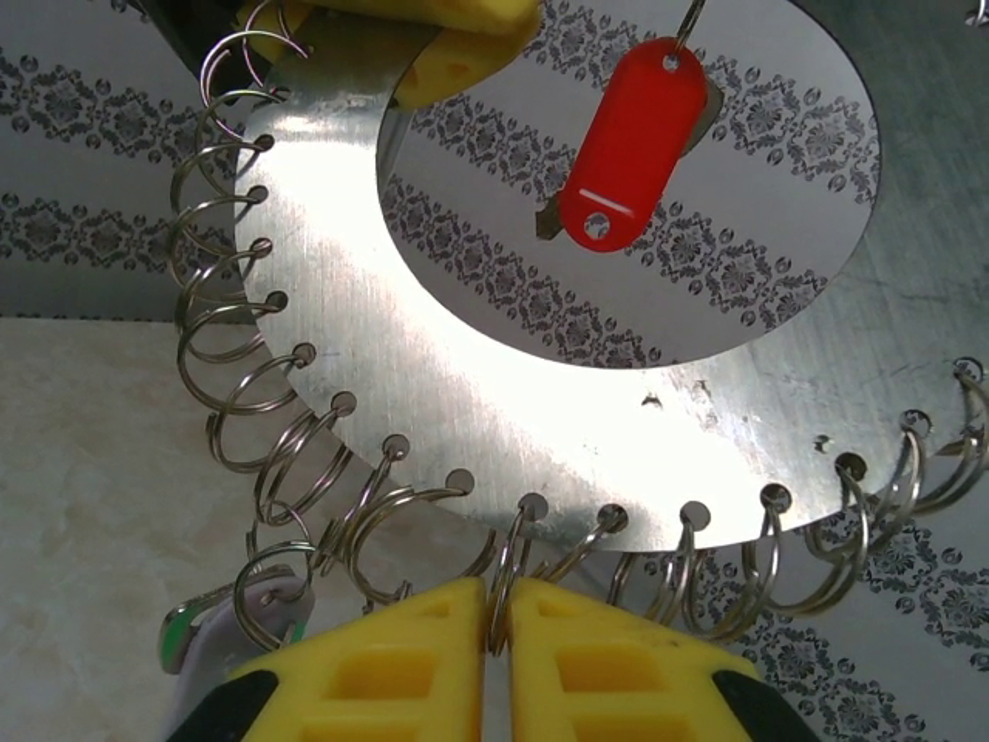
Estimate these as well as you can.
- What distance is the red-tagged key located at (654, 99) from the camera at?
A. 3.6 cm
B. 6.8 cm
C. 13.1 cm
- C.
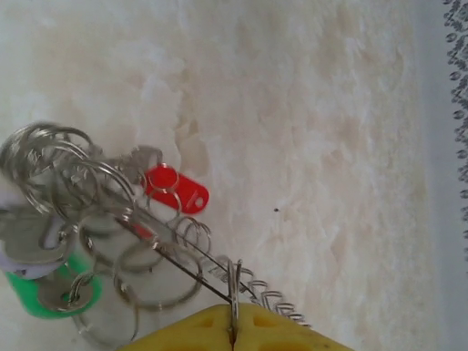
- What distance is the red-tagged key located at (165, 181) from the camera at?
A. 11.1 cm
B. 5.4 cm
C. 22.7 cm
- C.
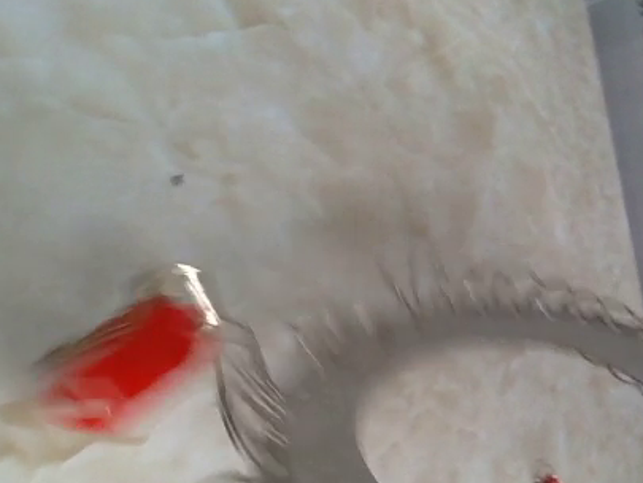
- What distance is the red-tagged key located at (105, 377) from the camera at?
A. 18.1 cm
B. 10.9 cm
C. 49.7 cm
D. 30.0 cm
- A.
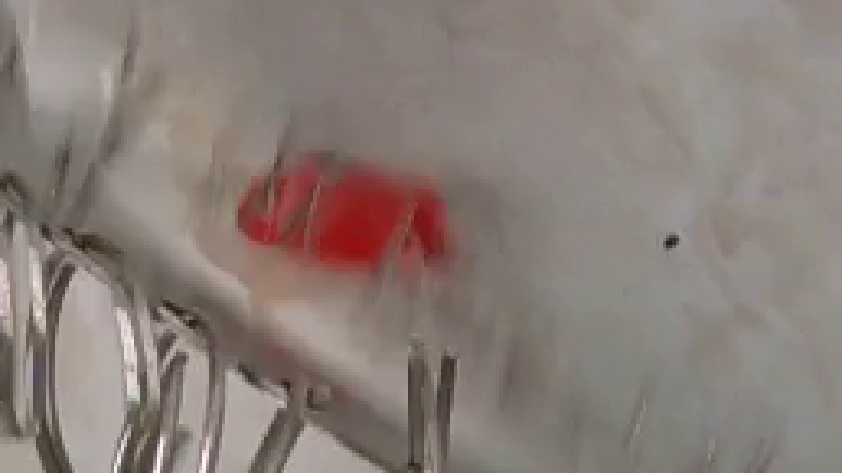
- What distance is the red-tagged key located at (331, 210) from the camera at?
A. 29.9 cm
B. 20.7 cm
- A.
